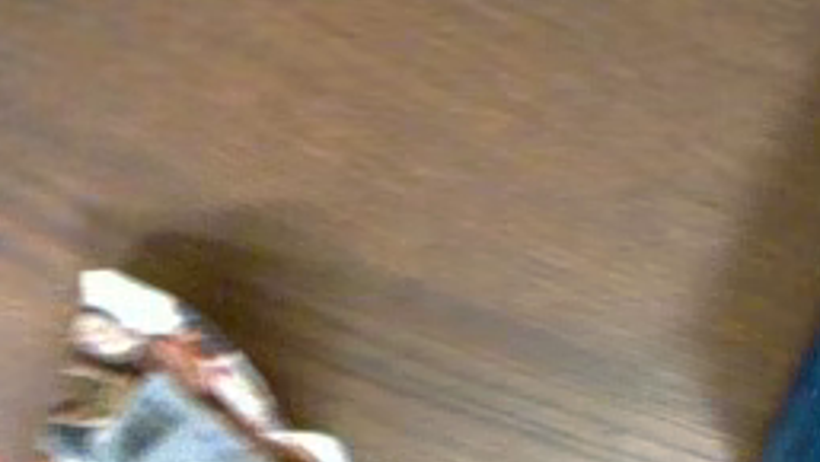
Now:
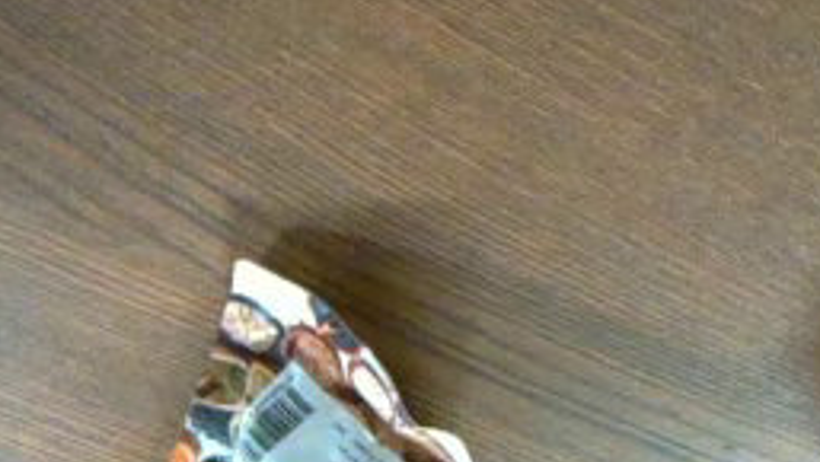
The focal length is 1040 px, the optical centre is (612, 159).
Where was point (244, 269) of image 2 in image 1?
[97, 279]
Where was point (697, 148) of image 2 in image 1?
[565, 136]
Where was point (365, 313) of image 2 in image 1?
[229, 317]
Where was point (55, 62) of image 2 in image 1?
out of view
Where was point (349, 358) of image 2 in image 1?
[208, 365]
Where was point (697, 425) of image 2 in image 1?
[577, 412]
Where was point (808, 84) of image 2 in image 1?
[673, 69]
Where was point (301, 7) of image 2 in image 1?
[148, 6]
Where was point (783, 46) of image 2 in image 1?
[646, 31]
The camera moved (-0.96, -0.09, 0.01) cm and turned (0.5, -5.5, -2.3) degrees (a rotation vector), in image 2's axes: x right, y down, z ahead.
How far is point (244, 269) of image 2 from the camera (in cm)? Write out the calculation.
Match in image 1: (97, 279)
Lens distortion: small
With the camera's turn undone = (97, 279) rotated by (-0.5, 5.5, 2.3) degrees = (211, 265)
Parallax in x = 211 - 244 = -33 px
Pixels from centre = 211 - 612 = -401 px
Depth = (focal length · move right - pixels from centre · move ahead) / parallax = (1040 · (-0.96) - (-401) · 0.01) / (-33) = (-998.4 - (-4.01)) / (-33) = -994.39 / (-33) = 30.1 cm
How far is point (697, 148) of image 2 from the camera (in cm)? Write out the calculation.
Match in image 1: (565, 136)
Lens distortion: small
With the camera's turn undone = (565, 136) rotated by (-0.5, 5.5, 2.3) degrees = (666, 145)
Parallax in x = 666 - 697 = -31 px
Pixels from centre = 666 - 612 = 54 px
Depth = (focal length · move right - pixels from centre · move ahead) / parallax = (1040 · (-0.96) - 54 · 0.01) / (-31) = (-998.4 - 0.54) / (-31) = -998.94 / (-31) = 32.2 cm
